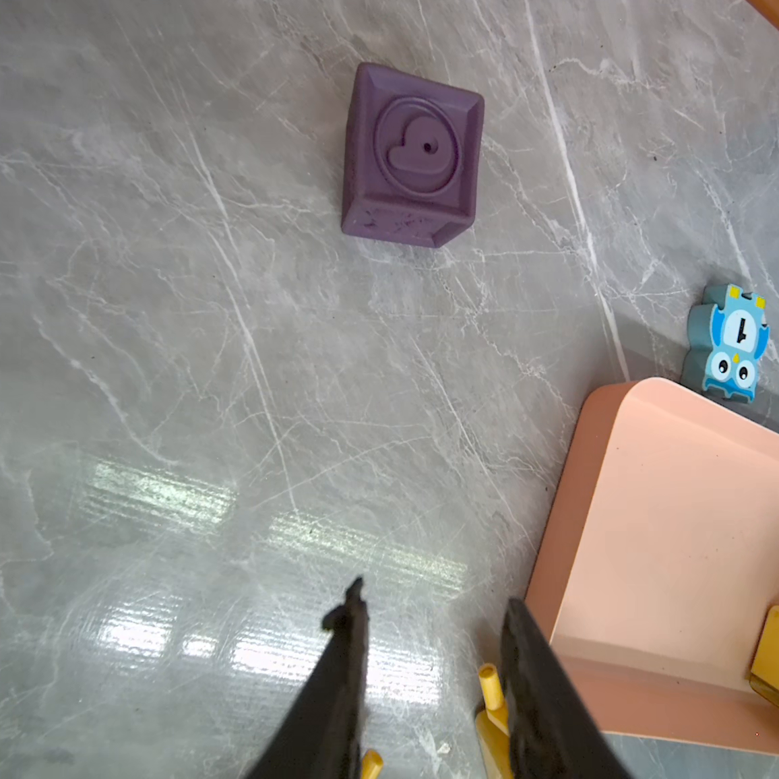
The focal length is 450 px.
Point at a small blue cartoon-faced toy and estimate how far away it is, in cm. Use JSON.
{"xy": [726, 322], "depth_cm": 29.9}
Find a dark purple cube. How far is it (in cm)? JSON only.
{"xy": [416, 120], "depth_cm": 19.5}
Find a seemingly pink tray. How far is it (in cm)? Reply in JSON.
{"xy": [699, 519], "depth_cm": 32.0}
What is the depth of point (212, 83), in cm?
21.7
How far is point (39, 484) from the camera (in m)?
0.200
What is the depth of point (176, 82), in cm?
21.2
